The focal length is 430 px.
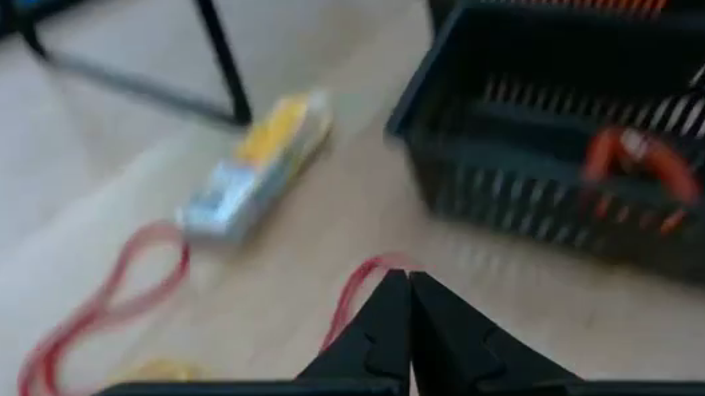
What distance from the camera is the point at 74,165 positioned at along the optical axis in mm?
250

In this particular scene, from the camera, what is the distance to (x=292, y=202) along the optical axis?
0.707 feet

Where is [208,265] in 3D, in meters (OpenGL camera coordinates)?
(-0.065, -0.030, -0.195)

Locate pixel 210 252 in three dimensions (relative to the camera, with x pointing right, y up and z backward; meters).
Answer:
(-0.065, -0.025, -0.201)

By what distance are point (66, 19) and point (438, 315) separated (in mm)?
433

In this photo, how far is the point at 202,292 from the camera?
7.35 inches

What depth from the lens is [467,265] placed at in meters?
0.183

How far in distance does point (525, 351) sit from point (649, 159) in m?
0.164

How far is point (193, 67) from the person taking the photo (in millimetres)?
308

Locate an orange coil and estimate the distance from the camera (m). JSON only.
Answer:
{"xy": [661, 161], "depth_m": 0.183}

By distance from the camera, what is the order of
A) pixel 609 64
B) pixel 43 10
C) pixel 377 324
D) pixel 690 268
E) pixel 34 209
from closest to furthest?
1. pixel 377 324
2. pixel 690 268
3. pixel 609 64
4. pixel 34 209
5. pixel 43 10

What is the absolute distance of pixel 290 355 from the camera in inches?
6.46

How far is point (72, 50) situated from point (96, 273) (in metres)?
0.228

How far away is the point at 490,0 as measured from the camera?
0.702 feet

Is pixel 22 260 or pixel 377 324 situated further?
pixel 22 260

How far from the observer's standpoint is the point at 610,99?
213 millimetres

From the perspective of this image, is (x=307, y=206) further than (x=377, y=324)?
Yes

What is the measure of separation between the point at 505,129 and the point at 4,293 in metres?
0.254
